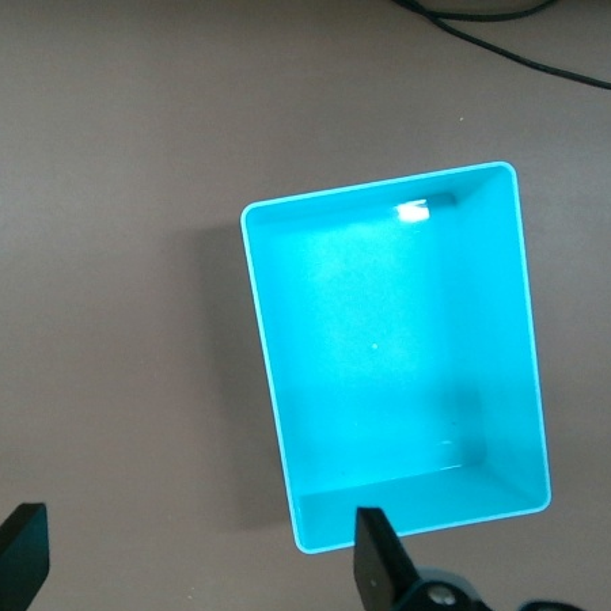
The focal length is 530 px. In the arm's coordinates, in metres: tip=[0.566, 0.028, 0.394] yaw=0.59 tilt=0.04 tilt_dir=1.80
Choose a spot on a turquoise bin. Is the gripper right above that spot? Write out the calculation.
Turquoise bin: at (393, 295)
Spot straight below the gripper: (221, 355)
Offset right in the image ≈ 0.183 m
Offset up in the image ≈ 0.061 m
Image right, in the arm's axes = (cos(yaw), sin(yaw)) = (cos(0.59), sin(0.59)) = (0.831, 0.556)
Image up, in the arm's axes = (-sin(yaw), cos(yaw)) = (-0.556, 0.831)
Move = offset right × image right + offset up × image up = 0.183 × (0.831, 0.556) + 0.061 × (-0.556, 0.831) = (0.118, 0.152) m
Goal = tip + move = (0.566, 0.028) + (0.118, 0.152) = (0.684, 0.180) m
Distance to move = √(0.118² + 0.152²) = 0.192 m
Lined up (within 0.02 m)? 0.192 ≥ 0.02, so no
